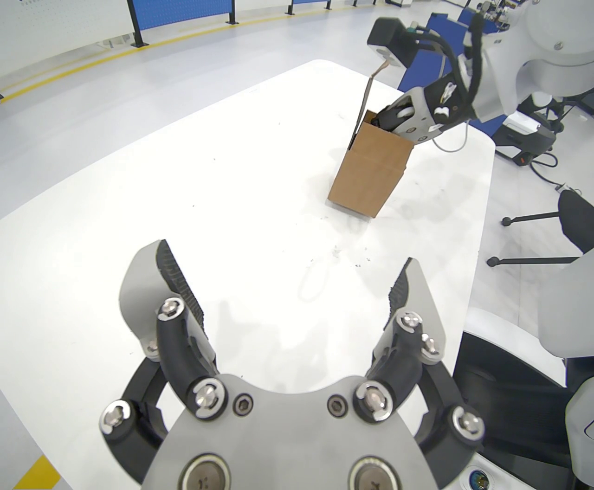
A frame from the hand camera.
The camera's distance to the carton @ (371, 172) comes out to 292 millimeters.
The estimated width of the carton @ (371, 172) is 79 millimeters.
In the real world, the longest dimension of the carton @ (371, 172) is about 114 millimeters.
